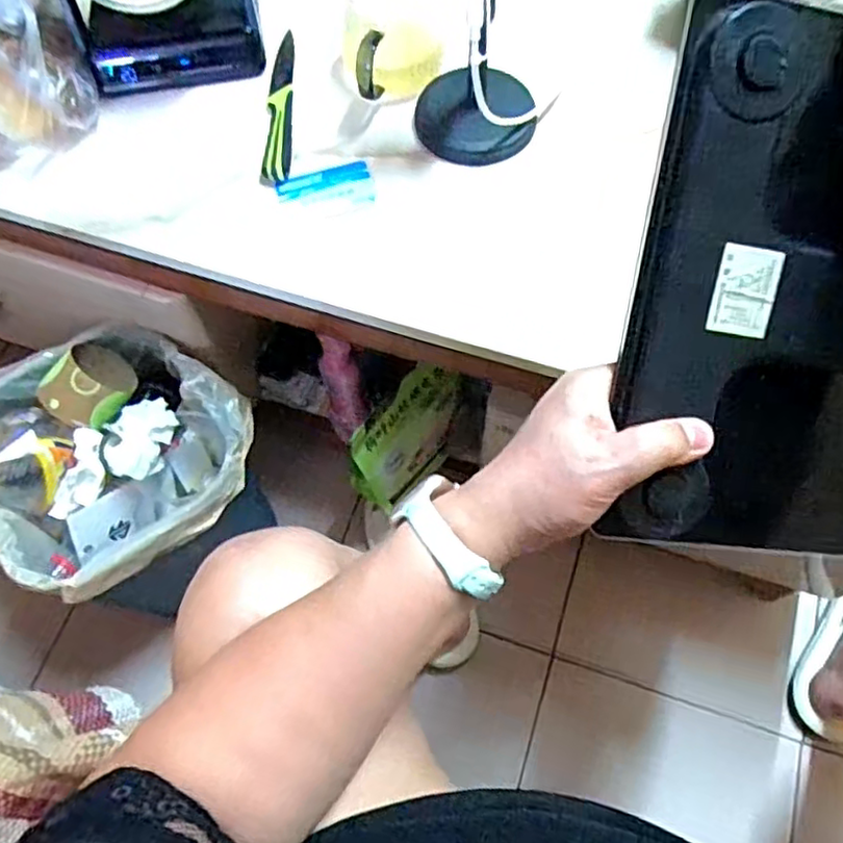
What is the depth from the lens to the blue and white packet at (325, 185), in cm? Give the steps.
Edges: (279, 202), (373, 179)
Real span across the view ≈ 8.6 cm
Span in pixels = √((373 - 279)² + (202 - 179)²) = 97 px
Focal length ≈ 690 px
Distance from the camera = focal length × real span / span in pixels = 690 × 8.6 / 97 = 61.2 cm
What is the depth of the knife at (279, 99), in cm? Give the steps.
Edges: (288, 31), (274, 186)
Real span across the view ≈ 14.5 cm
Span in pixels = √((288 - 274)² + (186 - 31)²) = 156 px
Distance from the camera = focal length × real span / span in pixels = 690 × 14.5 / 156 = 64.1 cm
